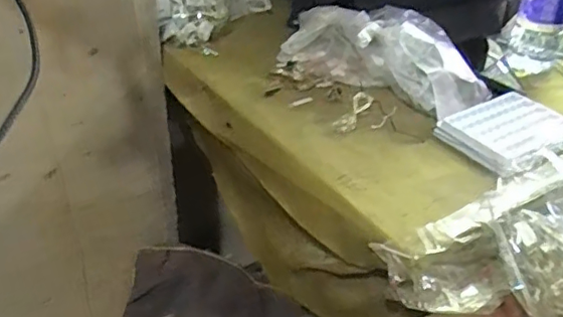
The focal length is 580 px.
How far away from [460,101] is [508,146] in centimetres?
8.4

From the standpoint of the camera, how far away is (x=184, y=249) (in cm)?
94.8

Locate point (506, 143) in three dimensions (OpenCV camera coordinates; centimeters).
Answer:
(23.6, -1.6, 61.0)

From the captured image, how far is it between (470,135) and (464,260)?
0.163 m

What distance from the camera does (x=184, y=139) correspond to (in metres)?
1.105

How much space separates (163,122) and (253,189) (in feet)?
0.747

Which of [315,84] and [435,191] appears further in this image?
[315,84]

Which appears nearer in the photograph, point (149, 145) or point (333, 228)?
point (333, 228)

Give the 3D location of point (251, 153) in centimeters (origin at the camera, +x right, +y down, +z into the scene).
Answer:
(-3.2, -0.5, 61.9)

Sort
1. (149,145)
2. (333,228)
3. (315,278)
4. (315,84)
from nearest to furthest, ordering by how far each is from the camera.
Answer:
(333,228), (315,278), (315,84), (149,145)

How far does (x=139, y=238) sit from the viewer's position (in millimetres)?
933

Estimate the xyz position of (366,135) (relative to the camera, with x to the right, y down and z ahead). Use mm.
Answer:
(92, -25, 629)

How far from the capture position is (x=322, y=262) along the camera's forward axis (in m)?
0.580

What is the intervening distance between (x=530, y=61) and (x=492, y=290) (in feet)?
1.419

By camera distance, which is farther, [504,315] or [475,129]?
[475,129]

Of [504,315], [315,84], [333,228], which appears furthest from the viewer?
[315,84]

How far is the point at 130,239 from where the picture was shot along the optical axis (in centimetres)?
92.1

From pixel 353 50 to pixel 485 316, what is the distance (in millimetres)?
393

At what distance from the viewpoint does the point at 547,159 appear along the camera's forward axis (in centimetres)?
59.8

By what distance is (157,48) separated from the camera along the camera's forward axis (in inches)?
31.63

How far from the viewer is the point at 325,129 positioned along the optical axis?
2.085ft

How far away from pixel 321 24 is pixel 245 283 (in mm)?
429

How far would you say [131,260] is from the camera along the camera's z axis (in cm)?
93.2
